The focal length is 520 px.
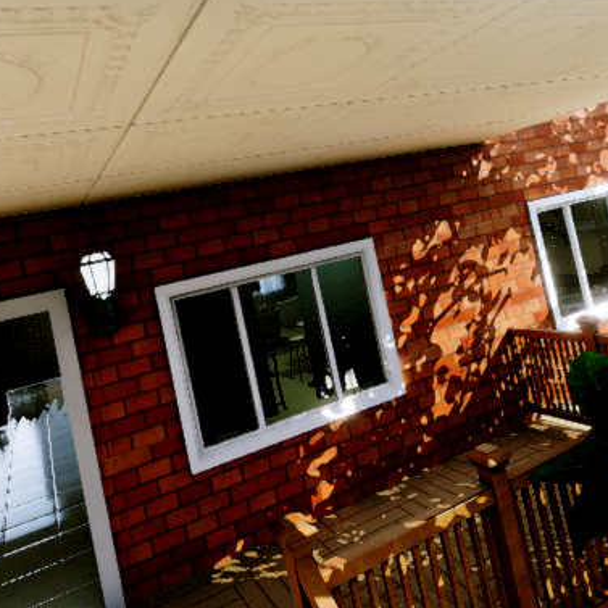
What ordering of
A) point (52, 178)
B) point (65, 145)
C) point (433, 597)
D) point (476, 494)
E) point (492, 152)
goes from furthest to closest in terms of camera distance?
point (492, 152)
point (433, 597)
point (476, 494)
point (52, 178)
point (65, 145)

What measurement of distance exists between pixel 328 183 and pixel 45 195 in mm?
2458

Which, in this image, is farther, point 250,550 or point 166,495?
point 250,550

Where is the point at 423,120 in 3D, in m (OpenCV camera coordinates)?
(0.72, -1.14, 3.16)

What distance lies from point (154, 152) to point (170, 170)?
590mm

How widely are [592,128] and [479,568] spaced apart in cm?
536

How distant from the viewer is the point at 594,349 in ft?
15.8

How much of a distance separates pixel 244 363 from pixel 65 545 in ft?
7.66

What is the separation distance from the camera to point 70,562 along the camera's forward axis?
445 cm

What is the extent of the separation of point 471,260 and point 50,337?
1062cm

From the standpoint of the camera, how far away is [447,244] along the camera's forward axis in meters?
5.15

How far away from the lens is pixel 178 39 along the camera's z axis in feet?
3.70

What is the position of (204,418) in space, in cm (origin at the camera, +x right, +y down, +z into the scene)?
(-81, 87, 417)

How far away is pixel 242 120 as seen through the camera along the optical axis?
2084 millimetres

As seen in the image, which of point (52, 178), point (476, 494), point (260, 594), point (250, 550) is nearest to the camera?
point (52, 178)

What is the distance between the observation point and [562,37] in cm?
197

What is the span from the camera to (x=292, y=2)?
1088 millimetres

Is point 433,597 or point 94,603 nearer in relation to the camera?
point 433,597

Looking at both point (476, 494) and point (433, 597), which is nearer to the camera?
point (476, 494)

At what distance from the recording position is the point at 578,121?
19.9 ft

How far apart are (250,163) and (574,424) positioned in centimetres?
455

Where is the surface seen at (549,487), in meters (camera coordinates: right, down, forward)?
(1.18, 0.87, 2.93)

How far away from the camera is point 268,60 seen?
4.69 feet
